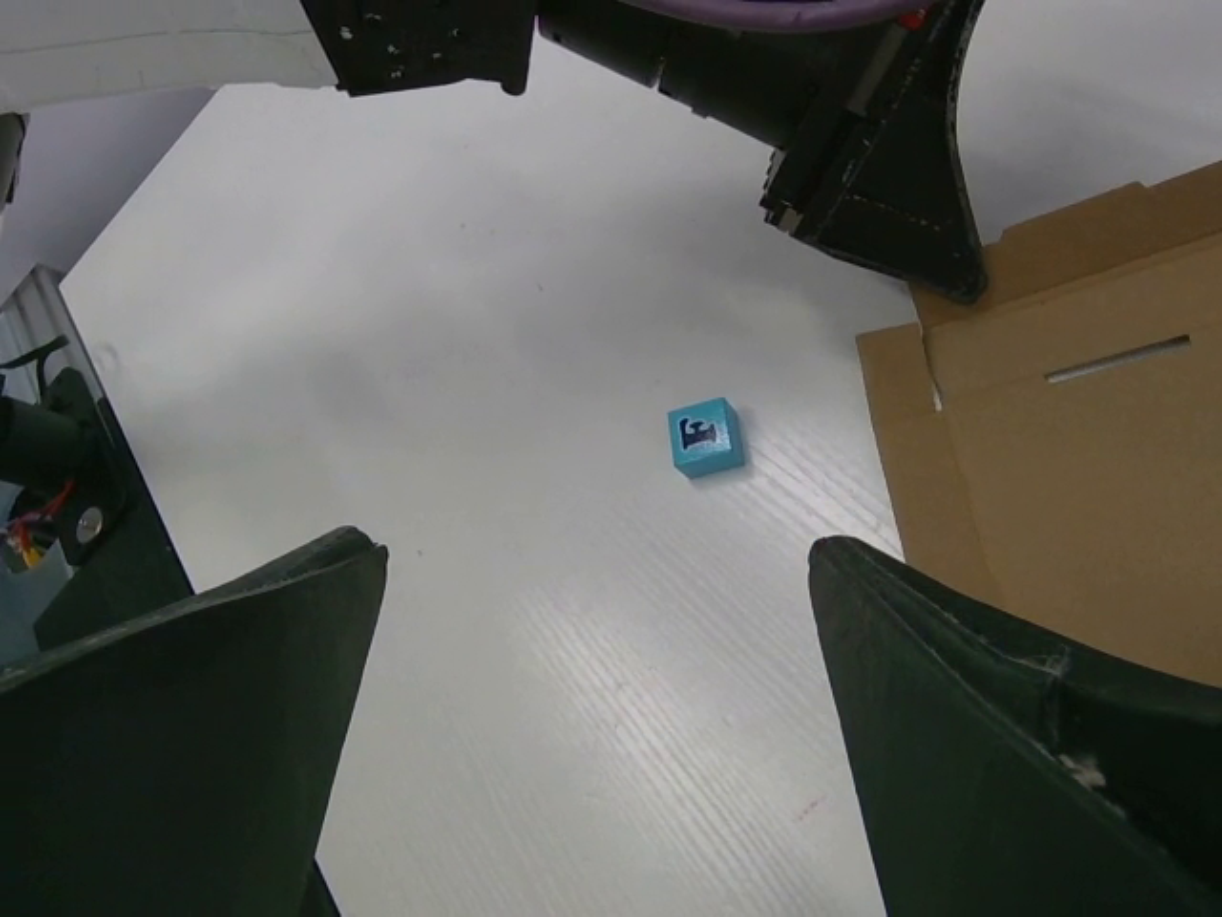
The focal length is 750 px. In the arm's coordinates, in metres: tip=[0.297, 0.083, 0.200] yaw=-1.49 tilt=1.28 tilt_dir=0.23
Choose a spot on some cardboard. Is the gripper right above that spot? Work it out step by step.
Cardboard: pixel (1070, 497)
Spot straight below the gripper: (802, 653)
Gap right in the image ≈ 0.109 m
Gap up in the image ≈ 0.052 m
Image right, in the arm's axes = (cos(yaw), sin(yaw)) = (cos(-1.49), sin(-1.49)) = (0.081, -0.997)
Image up, in the arm's axes = (-sin(yaw), cos(yaw)) = (0.997, 0.081)
Move = gap right × image right + gap up × image up = 0.109 × (0.081, -0.997) + 0.052 × (0.997, 0.081) = (0.061, -0.104) m
Target = tip + move = (0.297, 0.083) + (0.061, -0.104) = (0.358, -0.021) m
Distance to move = √(0.061² + (-0.104)²) = 0.121 m
Lined up (within 0.02 m)? 0.121 ≥ 0.02, so no
